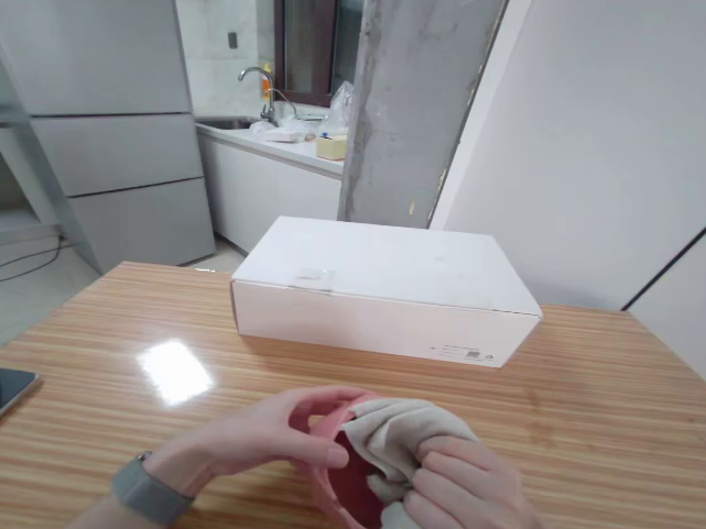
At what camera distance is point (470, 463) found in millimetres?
228

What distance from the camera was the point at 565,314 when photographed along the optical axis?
585 millimetres

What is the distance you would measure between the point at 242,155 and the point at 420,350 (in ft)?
4.265

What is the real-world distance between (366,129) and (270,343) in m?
0.601

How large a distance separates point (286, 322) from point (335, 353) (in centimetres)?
8.5

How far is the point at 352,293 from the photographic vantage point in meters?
0.386

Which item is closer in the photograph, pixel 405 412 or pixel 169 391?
pixel 405 412

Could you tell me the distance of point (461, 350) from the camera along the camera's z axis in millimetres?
442

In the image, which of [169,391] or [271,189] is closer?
[169,391]

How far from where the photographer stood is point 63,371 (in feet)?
1.257

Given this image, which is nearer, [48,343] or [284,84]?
[48,343]

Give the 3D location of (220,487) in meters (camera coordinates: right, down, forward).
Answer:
(-0.113, 0.251, 0.294)

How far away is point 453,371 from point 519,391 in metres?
0.077

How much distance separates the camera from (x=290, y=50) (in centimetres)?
173.1

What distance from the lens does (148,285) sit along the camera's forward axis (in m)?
0.530

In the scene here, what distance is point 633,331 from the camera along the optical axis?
0.563 metres

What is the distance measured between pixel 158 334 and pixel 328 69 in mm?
1793

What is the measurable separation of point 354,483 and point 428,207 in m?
0.604

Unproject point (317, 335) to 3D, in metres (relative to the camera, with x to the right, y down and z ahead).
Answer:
(-0.047, 0.119, 0.438)

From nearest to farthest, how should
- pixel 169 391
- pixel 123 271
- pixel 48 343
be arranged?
pixel 169 391 → pixel 48 343 → pixel 123 271

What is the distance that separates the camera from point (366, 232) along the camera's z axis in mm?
561

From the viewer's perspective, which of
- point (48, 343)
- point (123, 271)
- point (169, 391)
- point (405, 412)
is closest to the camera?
point (405, 412)

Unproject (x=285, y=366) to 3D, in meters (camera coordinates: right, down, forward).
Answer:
(-0.084, 0.165, 0.419)
